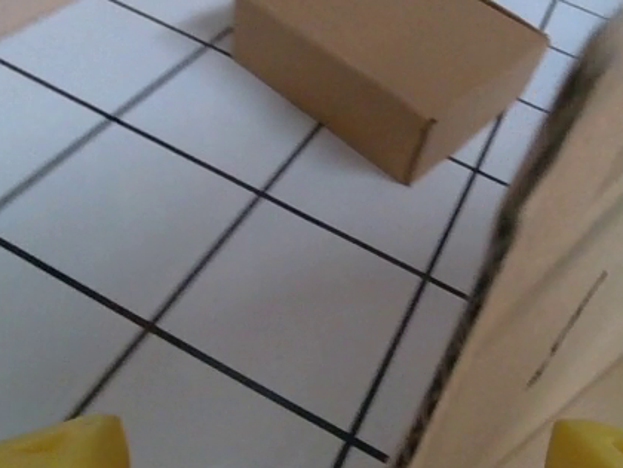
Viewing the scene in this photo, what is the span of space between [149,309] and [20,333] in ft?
0.174

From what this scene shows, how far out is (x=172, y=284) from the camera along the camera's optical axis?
0.278 meters

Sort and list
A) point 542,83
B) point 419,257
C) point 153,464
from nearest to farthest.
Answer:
point 153,464 → point 419,257 → point 542,83

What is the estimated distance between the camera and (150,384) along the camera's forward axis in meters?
0.245

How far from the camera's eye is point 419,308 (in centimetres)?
29.4

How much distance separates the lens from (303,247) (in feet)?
1.004

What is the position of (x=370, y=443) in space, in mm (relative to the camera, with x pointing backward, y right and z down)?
(-245, 25, 88)

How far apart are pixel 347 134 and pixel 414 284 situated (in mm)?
109

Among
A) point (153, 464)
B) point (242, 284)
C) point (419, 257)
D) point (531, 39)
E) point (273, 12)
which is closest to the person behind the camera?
point (153, 464)

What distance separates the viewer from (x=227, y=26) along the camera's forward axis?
1.393 feet

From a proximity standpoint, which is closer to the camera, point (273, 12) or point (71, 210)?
point (71, 210)

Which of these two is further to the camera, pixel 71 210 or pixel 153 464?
pixel 71 210

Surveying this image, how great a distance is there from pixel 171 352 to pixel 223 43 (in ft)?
0.786

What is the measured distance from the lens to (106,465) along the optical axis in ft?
0.287

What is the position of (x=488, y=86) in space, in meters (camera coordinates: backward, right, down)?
(-0.350, 0.107, -0.088)

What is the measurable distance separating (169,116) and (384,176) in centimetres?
13.3

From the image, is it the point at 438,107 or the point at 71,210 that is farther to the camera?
the point at 438,107

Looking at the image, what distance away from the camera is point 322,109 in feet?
1.200

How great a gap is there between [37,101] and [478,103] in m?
0.259

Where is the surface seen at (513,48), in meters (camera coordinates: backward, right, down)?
(-0.377, 0.132, -0.121)

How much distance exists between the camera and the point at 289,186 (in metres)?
0.333

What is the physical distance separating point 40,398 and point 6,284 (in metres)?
0.059

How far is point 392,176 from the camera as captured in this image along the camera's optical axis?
352 mm
